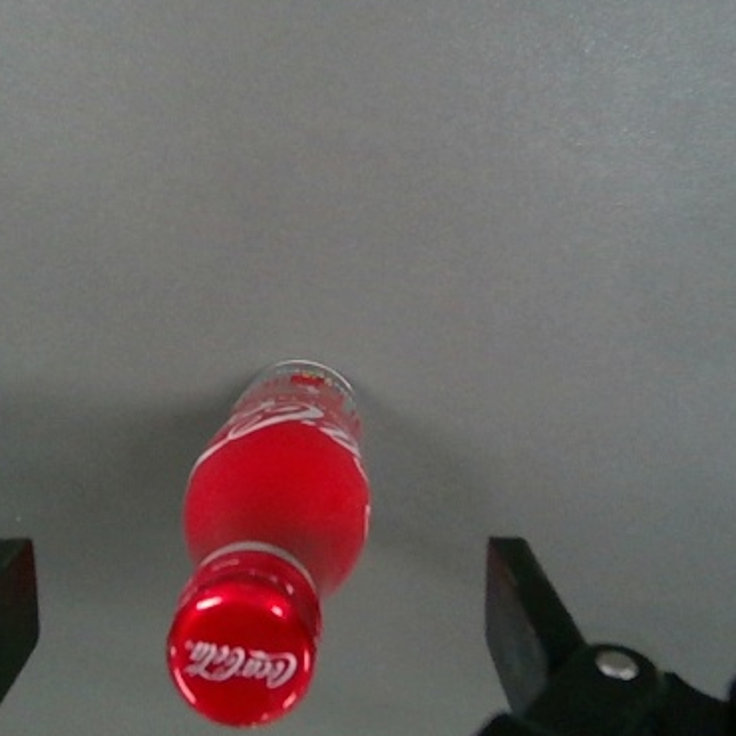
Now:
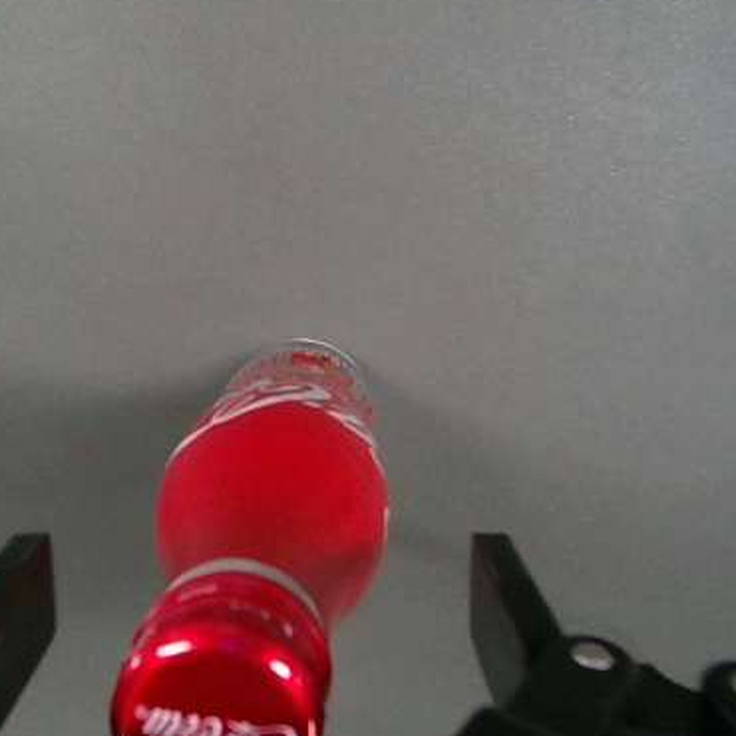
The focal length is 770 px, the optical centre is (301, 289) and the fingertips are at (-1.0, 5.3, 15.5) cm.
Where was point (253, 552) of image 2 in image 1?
[264, 537]
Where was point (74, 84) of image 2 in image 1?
[101, 141]
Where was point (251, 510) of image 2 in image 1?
[261, 507]
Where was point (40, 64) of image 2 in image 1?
[72, 124]
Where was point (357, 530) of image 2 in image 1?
[343, 521]
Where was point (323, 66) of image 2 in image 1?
[317, 125]
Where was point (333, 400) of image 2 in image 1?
[325, 418]
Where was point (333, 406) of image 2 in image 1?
[325, 423]
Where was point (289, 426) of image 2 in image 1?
[290, 441]
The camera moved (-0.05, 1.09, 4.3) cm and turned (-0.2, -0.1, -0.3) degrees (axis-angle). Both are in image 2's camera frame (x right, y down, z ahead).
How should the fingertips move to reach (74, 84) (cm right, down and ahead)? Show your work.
Same point in image 1: (101, 141)
Lens distortion: small
With the camera's turn undone = (101, 141) rotated by (0.2, 0.1, 0.3) degrees = (103, 137)
Disparity in y = 137 - 84 = 53 px
Pixels from centre = 137 - 289 = -152 px
Depth = (focal length · move down - pixels from centre · move ahead) / disparity = (770 · 1.09 - (-152) · 4.3) / 53 = (839.3 - (-653.6)) / 53 = 1492.9 / 53 = 28.2 cm
Right of the camera = (x - centre x) · depth / focal length = (74 - 301) · 28.2 / 770 = -8.3 cm
Down from the camera = (y - centre y) · depth / focal length = (84 - 289) · 28.2 / 770 = -7.5 cm
Offset = (right, down, depth) - fingertips = (-8.3, -7.5, 28.2) - (-1.0, 5.3, 15.5) = (-7.3, -12.8, 12.7) cm
Would closing now pinch that exact spot? no
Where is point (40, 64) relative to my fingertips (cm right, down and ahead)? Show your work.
Same point in image 1: (72, 124)
Lens distortion: small
With the camera's turn undone = (72, 124) rotated by (0.2, 0.1, 0.3) degrees = (74, 120)
Disparity in y = 120 - 64 = 56 px
Pixels from centre = 120 - 289 = -169 px
Depth = (focal length · move down - pixels from centre · move ahead) / disparity = (770 · 1.09 - (-169) · 4.3) / 56 = (839.3 - (-726.7)) / 56 = 1566 / 56 = 28.0 cm
Right of the camera = (x - centre x) · depth / focal length = (40 - 301) · 28.0 / 770 = -9.5 cm
Down from the camera = (y - centre y) · depth / focal length = (64 - 289) · 28.0 / 770 = -8.2 cm
Offset = (right, down, depth) - fingertips = (-9.5, -8.2, 28.0) - (-1.0, 5.3, 15.5) = (-8.5, -13.5, 12.5) cm
Would closing now pinch that exact spot? no
